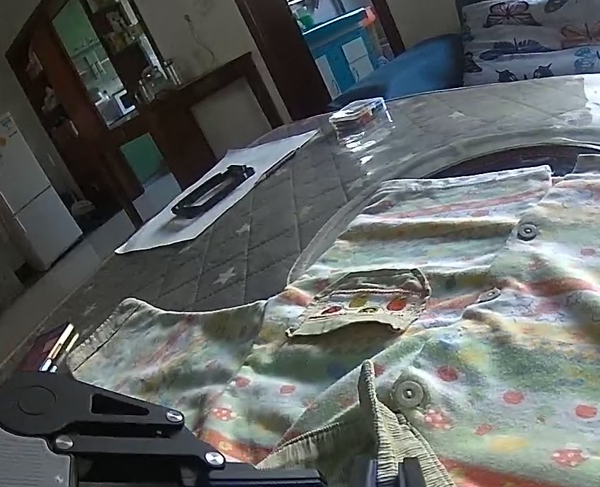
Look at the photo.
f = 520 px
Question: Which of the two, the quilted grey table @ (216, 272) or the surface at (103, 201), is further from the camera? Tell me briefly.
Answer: The surface at (103, 201).

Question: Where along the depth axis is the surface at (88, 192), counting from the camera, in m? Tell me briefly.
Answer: Its depth is about 4.56 m.

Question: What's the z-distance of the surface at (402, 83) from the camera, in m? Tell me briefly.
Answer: 1.62 m, roughly.

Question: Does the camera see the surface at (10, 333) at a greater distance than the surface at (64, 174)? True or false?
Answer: false

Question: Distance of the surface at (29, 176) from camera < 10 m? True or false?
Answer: true

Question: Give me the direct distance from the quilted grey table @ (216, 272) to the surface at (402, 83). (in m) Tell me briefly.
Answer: That's roughly 1.31 m.

